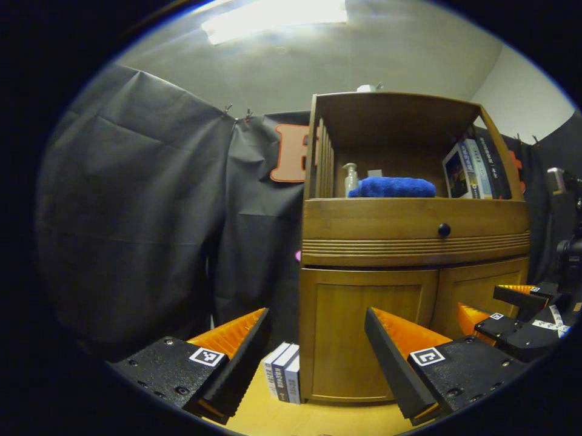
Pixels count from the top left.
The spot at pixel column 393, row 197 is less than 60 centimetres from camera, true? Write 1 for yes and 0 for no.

1

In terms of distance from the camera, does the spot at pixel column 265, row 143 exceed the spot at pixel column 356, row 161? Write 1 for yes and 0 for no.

1

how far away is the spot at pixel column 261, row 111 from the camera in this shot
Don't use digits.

one hundred six centimetres

